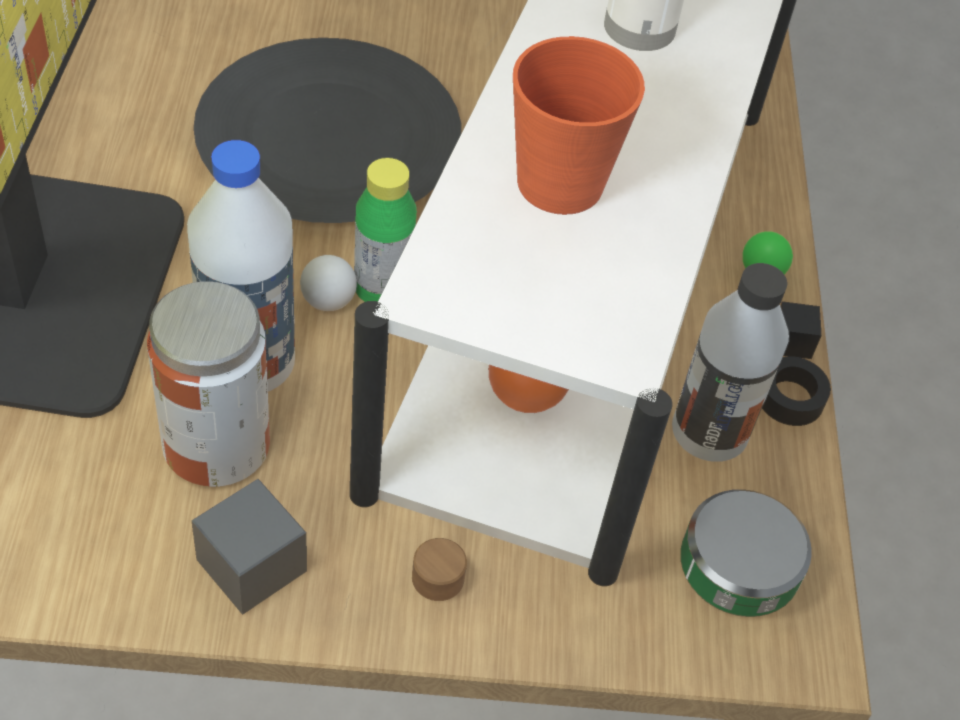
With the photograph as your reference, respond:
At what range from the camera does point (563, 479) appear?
1041 millimetres

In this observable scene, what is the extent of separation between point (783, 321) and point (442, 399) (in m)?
0.253

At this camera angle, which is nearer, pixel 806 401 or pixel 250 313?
pixel 250 313

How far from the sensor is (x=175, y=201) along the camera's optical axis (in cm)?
117.6

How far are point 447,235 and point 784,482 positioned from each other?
1.081 feet

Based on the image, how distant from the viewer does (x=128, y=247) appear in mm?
1142

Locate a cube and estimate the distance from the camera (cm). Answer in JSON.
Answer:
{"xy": [802, 329], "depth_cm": 112.4}

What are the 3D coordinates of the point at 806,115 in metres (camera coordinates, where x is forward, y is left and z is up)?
(2.377, -0.527, 0.394)

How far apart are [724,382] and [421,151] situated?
36.7 centimetres

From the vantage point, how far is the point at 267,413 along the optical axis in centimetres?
101.2

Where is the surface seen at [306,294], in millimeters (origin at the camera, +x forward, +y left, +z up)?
(1110, 131, 49)

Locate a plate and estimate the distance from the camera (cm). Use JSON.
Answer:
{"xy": [329, 121], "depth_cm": 125.6}

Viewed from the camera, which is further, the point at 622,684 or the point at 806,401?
the point at 806,401

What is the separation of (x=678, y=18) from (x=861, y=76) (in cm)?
150.8

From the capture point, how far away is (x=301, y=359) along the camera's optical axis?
3.617ft

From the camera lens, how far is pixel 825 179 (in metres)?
2.289

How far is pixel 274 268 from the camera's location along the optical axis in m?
0.983

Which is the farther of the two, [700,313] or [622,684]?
[700,313]

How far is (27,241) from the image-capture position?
107.8 cm
